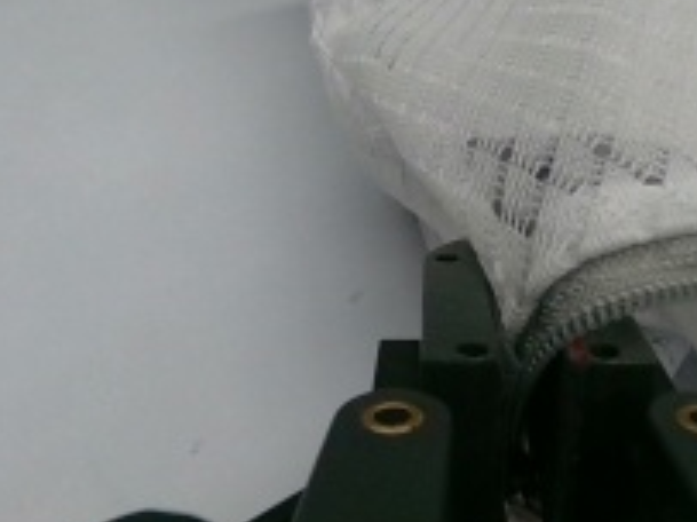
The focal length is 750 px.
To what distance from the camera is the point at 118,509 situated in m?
0.148

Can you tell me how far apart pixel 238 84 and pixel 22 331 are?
0.116 m

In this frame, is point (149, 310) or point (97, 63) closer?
point (149, 310)

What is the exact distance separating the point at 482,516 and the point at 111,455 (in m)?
0.100

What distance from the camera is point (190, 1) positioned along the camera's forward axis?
31.4 cm

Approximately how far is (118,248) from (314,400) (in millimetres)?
74

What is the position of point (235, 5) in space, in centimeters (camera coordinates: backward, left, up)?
(-30.9, 4.5, 10.4)

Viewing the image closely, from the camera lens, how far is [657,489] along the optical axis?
0.223ft

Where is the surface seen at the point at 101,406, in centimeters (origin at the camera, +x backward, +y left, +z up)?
(-16.6, 5.2, -3.1)

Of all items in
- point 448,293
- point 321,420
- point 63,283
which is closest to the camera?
point 448,293

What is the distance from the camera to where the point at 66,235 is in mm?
209

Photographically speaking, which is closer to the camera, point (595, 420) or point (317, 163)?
point (595, 420)

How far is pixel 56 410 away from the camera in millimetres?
166

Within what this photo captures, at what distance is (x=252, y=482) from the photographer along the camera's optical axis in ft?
0.490

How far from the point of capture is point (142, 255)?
201 mm

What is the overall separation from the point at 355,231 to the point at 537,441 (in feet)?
0.381

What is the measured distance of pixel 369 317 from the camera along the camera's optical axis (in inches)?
7.03

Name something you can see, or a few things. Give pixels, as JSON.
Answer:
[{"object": "mesh", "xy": [667, 63]}]
